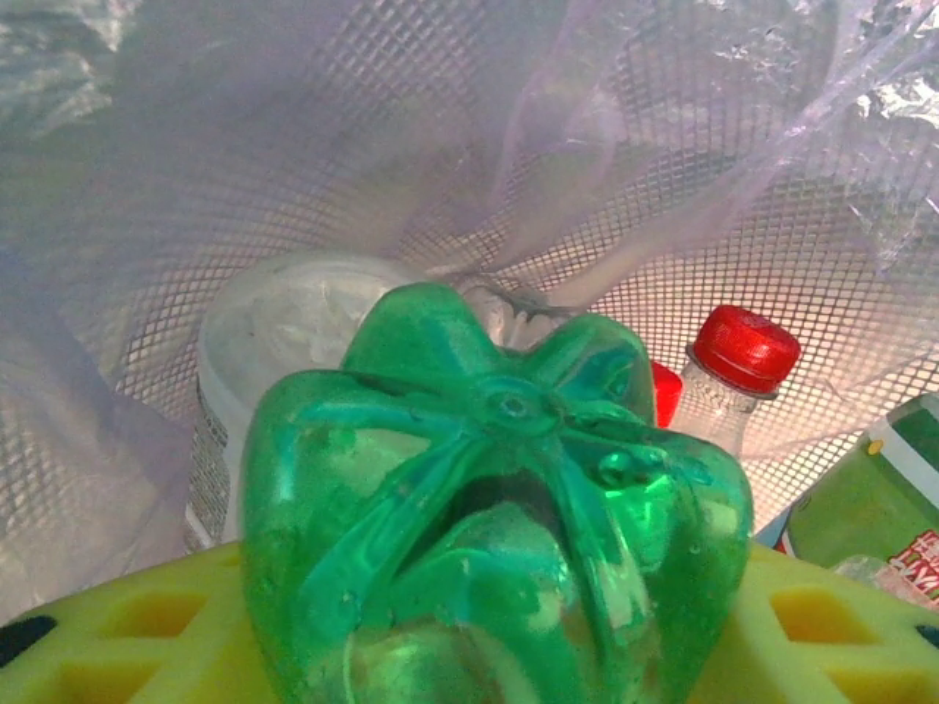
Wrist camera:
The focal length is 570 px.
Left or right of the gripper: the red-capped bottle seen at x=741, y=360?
Right.

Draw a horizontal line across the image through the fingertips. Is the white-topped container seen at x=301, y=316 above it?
Yes.

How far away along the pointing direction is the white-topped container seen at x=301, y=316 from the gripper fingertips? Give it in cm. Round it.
4 cm.

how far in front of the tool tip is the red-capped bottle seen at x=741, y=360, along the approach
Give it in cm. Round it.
8 cm.

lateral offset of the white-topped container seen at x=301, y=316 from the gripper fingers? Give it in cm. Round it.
Left by 4 cm.

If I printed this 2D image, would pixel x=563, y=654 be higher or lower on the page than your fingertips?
Lower.

